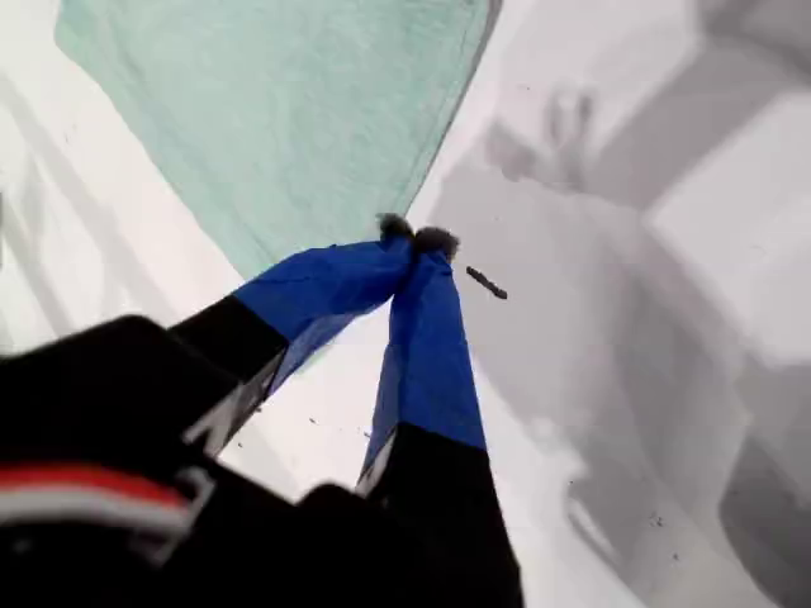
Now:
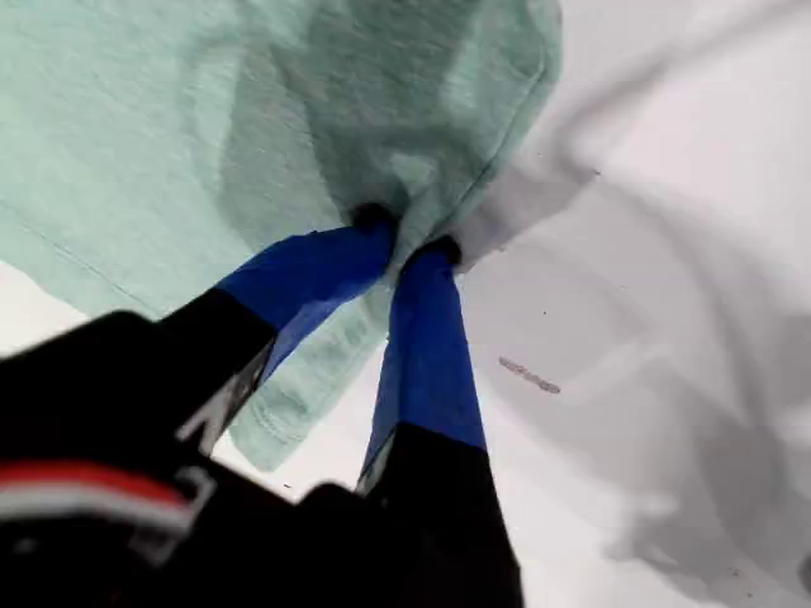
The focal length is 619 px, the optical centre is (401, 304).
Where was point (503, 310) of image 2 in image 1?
[502, 236]
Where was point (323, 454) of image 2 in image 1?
[343, 390]
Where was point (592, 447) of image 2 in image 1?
[563, 399]
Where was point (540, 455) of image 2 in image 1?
[518, 406]
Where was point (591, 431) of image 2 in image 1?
[563, 379]
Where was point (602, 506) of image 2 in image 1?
[568, 476]
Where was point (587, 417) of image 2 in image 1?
[561, 361]
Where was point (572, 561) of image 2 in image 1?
[536, 550]
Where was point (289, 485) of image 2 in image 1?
[311, 425]
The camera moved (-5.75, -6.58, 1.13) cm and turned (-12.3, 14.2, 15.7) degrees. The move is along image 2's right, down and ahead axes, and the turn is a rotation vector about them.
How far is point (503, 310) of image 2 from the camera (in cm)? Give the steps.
In image 1: (502, 236)
Lens distortion: small
With the camera's turn undone = (502, 236) rotated by (12.3, -14.2, -15.7) degrees = (308, 93)
Disparity in y = 93 - 310 = -217 px
Pixels from centre = 93 - 304 = -211 px
Depth = (focal length × move down - pixels from centre × move ahead) / disparity = (619 × (-6.58) - (-211) × 1.13) / (-217) = (-4073.02 - (-238.43)) / (-217) = -3834.59 / (-217) = 17.7 cm
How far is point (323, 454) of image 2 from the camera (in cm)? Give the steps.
In image 1: (343, 390)
Lens distortion: small
With the camera's turn undone = (343, 390) rotated by (12.3, -14.2, -15.7) degrees = (193, 293)
Disparity in y = 293 - 454 = -161 px
Pixels from centre = 293 - 304 = -11 px
Depth = (focal length × move down - pixels from centre × move ahead) / disparity = (619 × (-6.58) - (-11) × 1.13) / (-161) = (-4073.02 - (-12.43)) / (-161) = -4060.59 / (-161) = 25.2 cm
